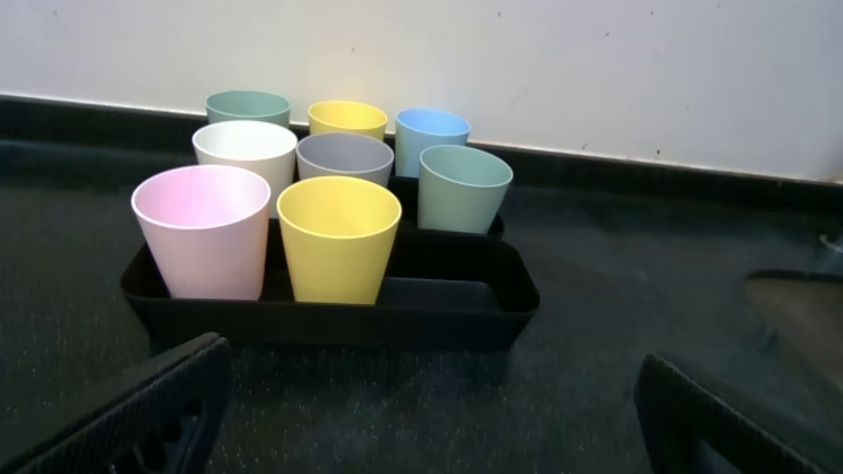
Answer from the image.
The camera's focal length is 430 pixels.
For the white cup near (250, 145) to be kept by the crop, which half of the frame should be trimmed off, right or left?

right

In standard pixel coordinates, does the pink cup near (200, 204) have a larger x-coordinate than the yellow cup near (337, 210)?

no

